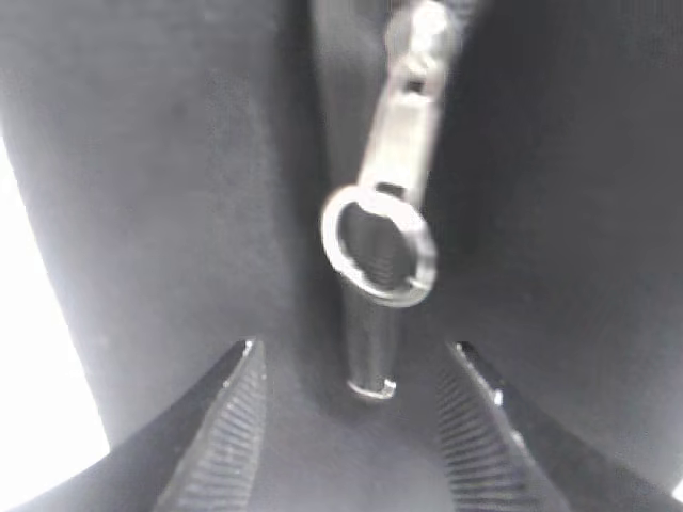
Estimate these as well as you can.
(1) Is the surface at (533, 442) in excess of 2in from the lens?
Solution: Yes
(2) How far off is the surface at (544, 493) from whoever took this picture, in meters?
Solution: 0.065m
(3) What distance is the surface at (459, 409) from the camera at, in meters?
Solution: 0.102m
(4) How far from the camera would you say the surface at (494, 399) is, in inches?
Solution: 3.5in
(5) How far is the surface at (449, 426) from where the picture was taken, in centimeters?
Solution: 11.0cm
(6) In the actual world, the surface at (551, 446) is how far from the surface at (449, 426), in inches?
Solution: 1.4in
